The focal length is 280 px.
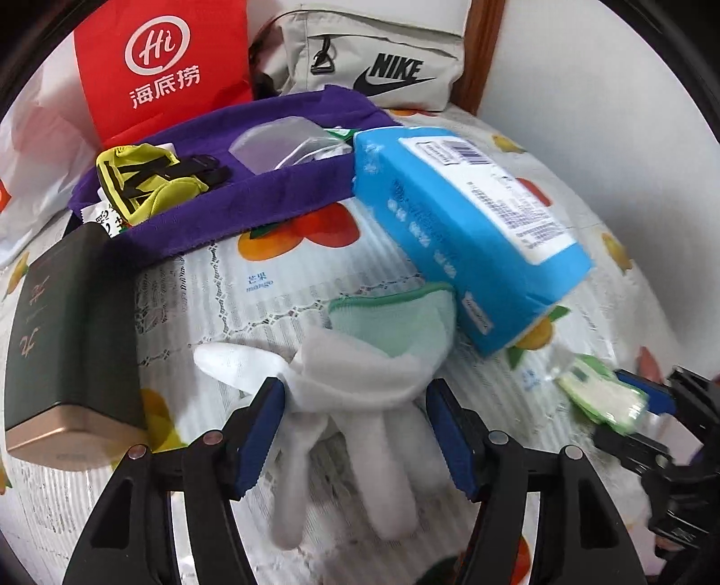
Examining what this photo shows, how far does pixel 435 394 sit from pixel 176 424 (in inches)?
4.94

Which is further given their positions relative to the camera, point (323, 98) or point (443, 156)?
point (323, 98)

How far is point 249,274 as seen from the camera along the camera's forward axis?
0.525 feet

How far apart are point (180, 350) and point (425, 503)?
0.149 meters

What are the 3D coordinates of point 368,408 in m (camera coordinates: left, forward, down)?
(-0.005, 0.106, 0.038)

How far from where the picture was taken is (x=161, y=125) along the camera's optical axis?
23.1 centimetres

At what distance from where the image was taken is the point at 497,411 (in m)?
0.128

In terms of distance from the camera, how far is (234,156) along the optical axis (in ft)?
0.738

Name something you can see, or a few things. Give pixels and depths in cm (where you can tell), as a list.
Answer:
- white glove (351, 405): 10.6 cm
- clear lid (275, 144)
- green-edged cloth (396, 324): 13.1 cm
- purple organizer (252, 203): 16.0 cm
- dark box (72, 342)
- yellow strap (140, 180): 14.3 cm

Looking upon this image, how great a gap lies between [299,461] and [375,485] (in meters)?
0.034

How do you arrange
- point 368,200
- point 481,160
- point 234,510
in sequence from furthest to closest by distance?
point 368,200 > point 481,160 > point 234,510

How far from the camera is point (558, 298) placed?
0.102 m

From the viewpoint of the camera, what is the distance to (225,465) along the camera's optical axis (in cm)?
6.4

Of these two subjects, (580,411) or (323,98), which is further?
(323,98)

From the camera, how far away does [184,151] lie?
0.235m

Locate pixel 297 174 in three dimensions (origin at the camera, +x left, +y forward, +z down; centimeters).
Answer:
(3.8, 16.3, -9.1)

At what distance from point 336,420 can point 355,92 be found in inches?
13.71

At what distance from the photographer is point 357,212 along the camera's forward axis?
0.644 feet
